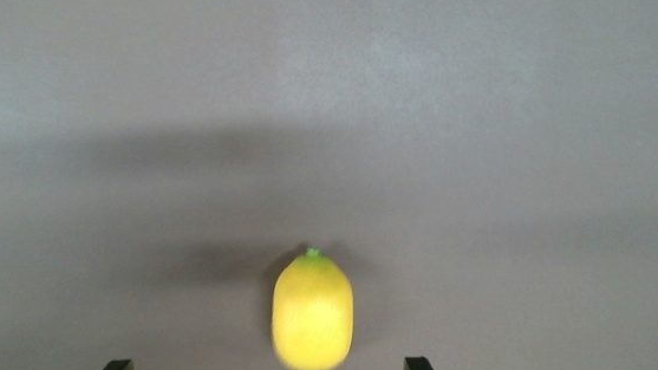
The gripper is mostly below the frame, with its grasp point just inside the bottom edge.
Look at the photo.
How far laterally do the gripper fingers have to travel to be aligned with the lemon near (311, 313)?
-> Right by 0.019m
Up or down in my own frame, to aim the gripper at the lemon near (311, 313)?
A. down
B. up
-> A. down
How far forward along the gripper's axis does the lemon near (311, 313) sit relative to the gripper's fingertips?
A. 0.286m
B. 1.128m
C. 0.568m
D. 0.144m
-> D. 0.144m
